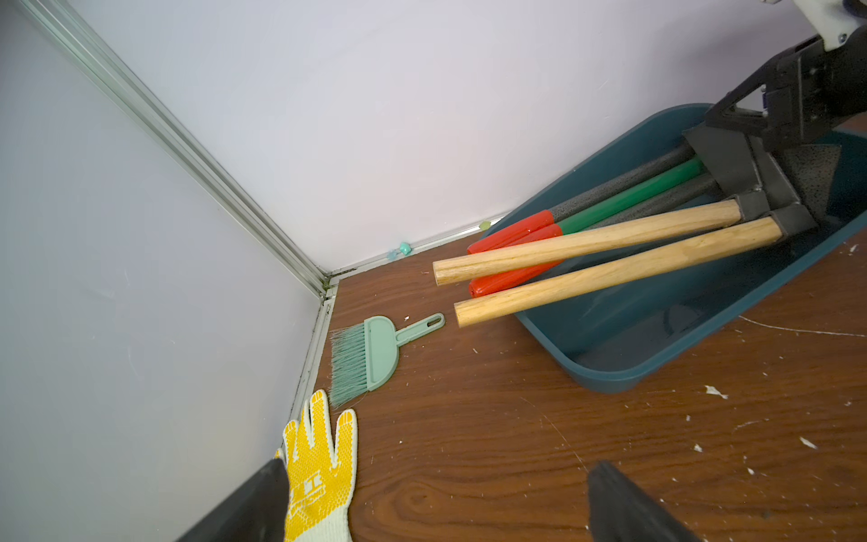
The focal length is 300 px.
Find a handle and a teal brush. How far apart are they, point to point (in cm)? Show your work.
Handle: at (748, 235), depth ≈ 28.9 cm
Teal brush: at (365, 345), depth ≈ 46.4 cm
Difference in the image plane ≈ 42.1 cm
Depth difference = 46.4 − 28.9 = 17.5 cm
Total distance = √(difference in the image plane² + depth difference²) = √(42.1² + 17.5²) = 45.6 cm
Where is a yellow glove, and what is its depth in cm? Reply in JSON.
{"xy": [320, 464], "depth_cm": 38.6}
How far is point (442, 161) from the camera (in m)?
0.47
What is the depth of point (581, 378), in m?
0.26
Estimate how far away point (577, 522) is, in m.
0.26
